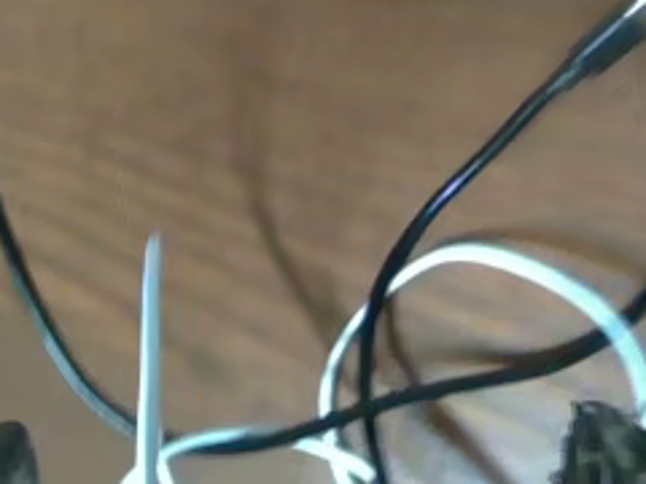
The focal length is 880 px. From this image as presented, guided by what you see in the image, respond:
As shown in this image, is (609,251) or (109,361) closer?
(609,251)

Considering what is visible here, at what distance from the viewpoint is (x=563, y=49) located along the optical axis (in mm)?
244

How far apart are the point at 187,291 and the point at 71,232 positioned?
6.1cm

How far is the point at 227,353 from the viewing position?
11.60 inches

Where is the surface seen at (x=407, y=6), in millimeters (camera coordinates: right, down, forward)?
(26, -73, 268)

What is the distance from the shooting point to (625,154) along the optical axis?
0.772 ft

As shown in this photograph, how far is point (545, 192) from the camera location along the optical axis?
0.805ft

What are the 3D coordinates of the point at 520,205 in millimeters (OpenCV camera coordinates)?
(55, -10, 248)

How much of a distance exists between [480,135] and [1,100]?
209mm

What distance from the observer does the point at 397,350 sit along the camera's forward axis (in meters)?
0.265

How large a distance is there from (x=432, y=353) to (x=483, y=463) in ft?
0.110

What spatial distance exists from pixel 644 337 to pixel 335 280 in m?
0.092

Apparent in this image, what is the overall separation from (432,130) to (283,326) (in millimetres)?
79

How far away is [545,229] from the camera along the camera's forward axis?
0.804 ft

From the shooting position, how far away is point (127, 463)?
314mm

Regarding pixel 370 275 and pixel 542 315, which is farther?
pixel 370 275

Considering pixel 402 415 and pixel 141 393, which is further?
pixel 141 393

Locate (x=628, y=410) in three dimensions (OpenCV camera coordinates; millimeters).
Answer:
(79, 43, 233)

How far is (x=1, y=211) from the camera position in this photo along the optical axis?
353mm

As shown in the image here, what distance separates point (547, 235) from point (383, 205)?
0.051m

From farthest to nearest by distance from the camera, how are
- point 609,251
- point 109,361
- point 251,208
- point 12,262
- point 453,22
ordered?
1. point 12,262
2. point 109,361
3. point 251,208
4. point 453,22
5. point 609,251

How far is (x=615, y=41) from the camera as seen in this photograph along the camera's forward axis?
0.237 metres

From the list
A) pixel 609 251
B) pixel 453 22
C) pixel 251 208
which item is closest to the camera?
pixel 609 251
